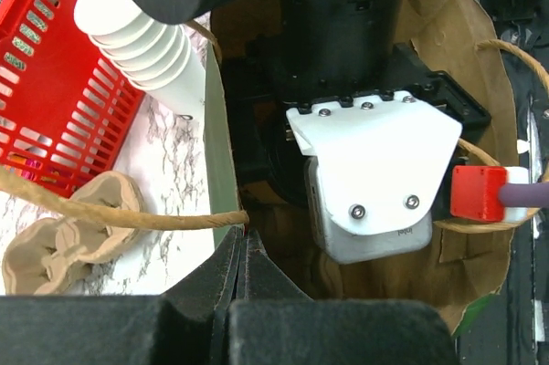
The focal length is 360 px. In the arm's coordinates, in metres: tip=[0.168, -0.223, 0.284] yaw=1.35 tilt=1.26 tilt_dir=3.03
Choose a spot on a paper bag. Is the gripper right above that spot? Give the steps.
Paper bag: at (440, 1)
Spot straight below the gripper: (335, 293)
Error right in the picture: about 0.104 m
Error up in the picture: about 0.142 m
Picture right, in the arm's axes = (cos(yaw), sin(yaw)) = (cos(1.35), sin(1.35)) = (0.219, 0.976)
Picture up, in the arm's axes = (-sin(yaw), cos(yaw)) = (-0.976, 0.219)
Move = error right * picture right + error up * picture up = 0.104 * (0.219, 0.976) + 0.142 * (-0.976, 0.219) = (-0.116, 0.133) m
Target = tip + move = (0.168, -0.223) + (-0.116, 0.133) = (0.052, -0.090) m
Length of the move = sqrt((-0.116)^2 + 0.133^2) = 0.176 m
Lined up (within 0.02 m)? 0.176 >= 0.02, so no
